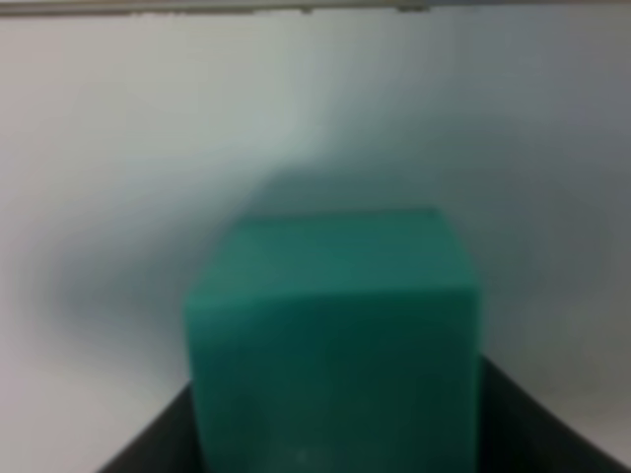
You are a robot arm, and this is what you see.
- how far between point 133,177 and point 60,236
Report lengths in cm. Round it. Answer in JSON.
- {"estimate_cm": 2}
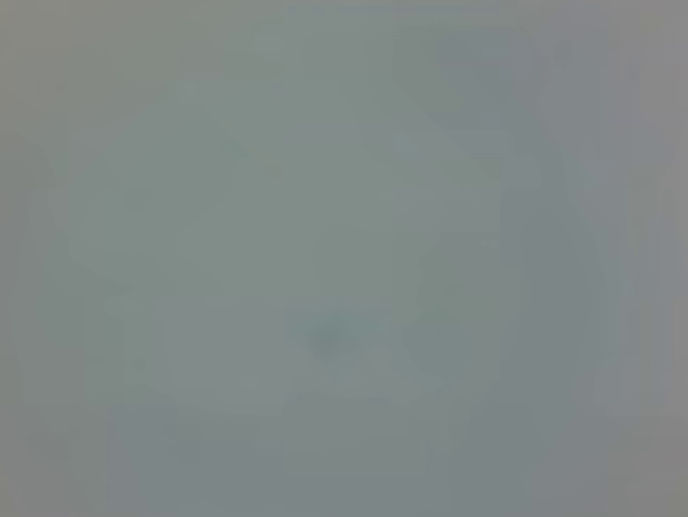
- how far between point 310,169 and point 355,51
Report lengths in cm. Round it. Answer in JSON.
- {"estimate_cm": 7}
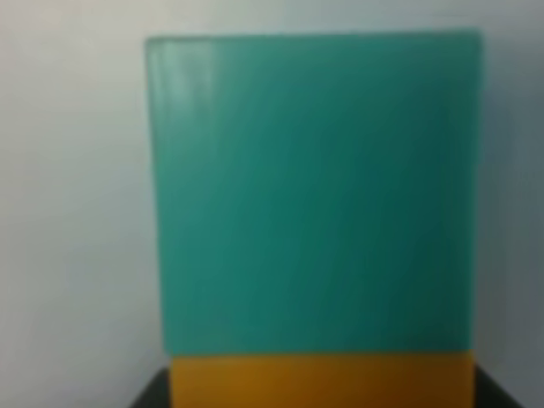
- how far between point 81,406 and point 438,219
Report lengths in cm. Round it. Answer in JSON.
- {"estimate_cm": 6}
